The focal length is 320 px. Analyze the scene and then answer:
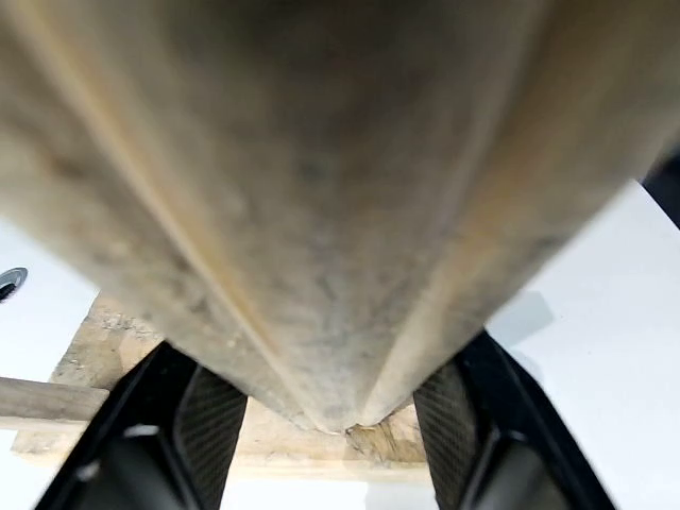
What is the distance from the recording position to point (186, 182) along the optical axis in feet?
0.175

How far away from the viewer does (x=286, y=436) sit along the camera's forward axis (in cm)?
11.9

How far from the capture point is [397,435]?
115mm

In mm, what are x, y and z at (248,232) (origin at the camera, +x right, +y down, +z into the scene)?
(-16, -7, 55)

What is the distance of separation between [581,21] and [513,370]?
0.181 ft

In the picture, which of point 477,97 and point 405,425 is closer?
point 477,97

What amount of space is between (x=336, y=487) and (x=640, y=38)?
0.454ft

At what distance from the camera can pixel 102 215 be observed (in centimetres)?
5.6

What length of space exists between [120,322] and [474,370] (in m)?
0.180

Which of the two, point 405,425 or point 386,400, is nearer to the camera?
point 386,400

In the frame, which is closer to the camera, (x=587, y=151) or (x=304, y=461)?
(x=587, y=151)

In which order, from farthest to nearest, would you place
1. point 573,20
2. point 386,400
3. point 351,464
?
point 351,464 > point 386,400 > point 573,20

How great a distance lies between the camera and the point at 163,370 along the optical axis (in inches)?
2.43

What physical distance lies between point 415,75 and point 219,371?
0.206 ft

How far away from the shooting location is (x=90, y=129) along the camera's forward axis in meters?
0.052

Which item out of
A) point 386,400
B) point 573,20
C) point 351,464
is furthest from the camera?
point 351,464

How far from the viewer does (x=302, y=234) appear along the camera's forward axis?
0.175ft

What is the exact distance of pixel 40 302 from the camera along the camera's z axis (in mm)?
257

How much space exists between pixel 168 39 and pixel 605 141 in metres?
0.066

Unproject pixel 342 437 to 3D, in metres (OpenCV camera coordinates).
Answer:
(0.001, 0.060, 0.116)

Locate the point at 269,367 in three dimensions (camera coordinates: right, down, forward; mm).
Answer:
(-15, 20, 67)

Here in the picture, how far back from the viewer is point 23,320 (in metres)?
0.246
